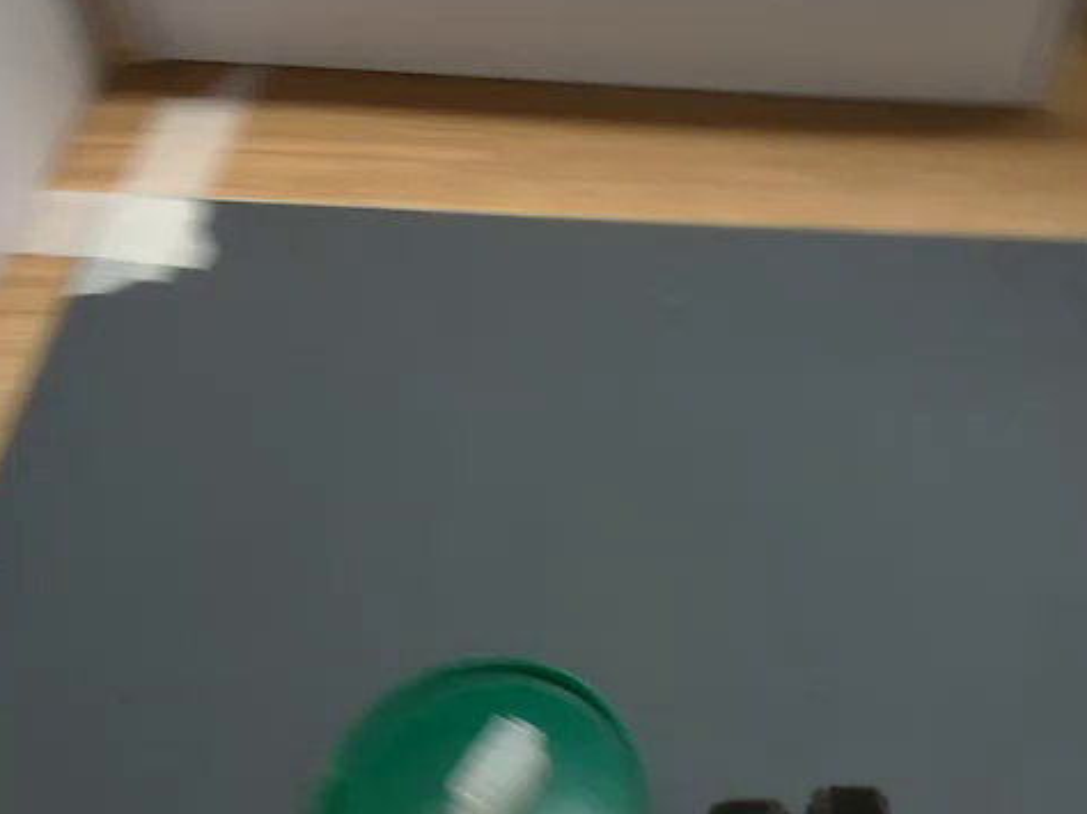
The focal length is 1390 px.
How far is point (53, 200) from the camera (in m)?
0.495
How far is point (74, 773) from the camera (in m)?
0.379
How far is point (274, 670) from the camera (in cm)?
39.6
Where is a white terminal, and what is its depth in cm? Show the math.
Position in the image: (503, 771)
Edges: (463, 754), (532, 799)
Size in the image = sqrt((532 - 463)**2 + (799 - 754)**2) = 82 px
Physical size ~ 2.3 cm
Depth = focal length * physical size / size in the image = 1390 * 2.3 / 82 = 39.0 cm
